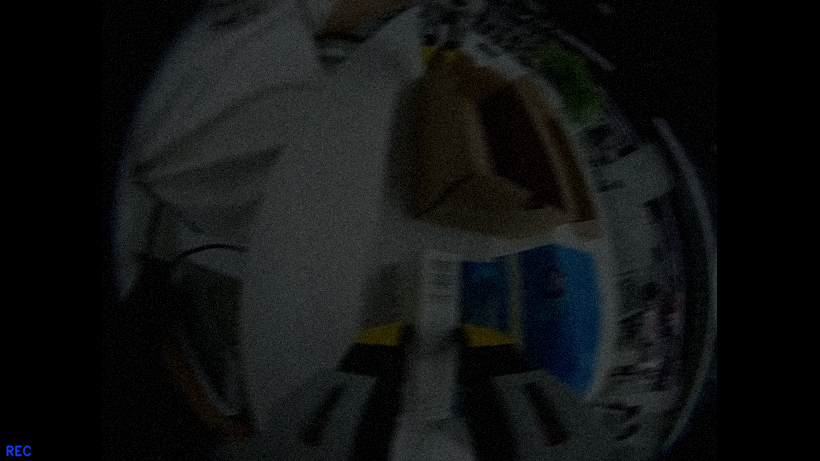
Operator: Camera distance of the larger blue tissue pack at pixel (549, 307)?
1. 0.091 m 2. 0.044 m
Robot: 1.
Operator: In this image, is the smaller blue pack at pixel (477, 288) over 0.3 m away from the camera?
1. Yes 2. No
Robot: 2.
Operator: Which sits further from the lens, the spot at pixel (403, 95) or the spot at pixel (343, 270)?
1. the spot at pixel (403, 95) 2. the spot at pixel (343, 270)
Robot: 1.
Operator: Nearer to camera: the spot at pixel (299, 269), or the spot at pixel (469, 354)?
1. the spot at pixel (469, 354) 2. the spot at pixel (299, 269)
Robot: 1.
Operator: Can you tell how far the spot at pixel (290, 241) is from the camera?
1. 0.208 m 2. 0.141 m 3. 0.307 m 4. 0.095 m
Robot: 2.
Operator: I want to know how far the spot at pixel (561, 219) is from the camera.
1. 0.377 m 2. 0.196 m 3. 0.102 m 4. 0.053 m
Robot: 2.
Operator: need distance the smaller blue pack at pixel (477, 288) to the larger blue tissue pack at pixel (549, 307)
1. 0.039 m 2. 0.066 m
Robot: 2.
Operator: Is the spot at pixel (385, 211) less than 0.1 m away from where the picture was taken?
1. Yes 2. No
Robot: 2.
